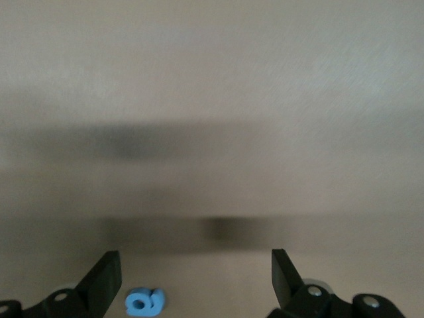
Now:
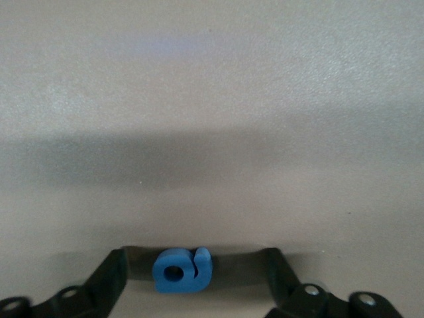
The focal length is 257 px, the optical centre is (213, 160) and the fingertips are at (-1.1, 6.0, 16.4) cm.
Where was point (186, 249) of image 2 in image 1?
[148, 289]
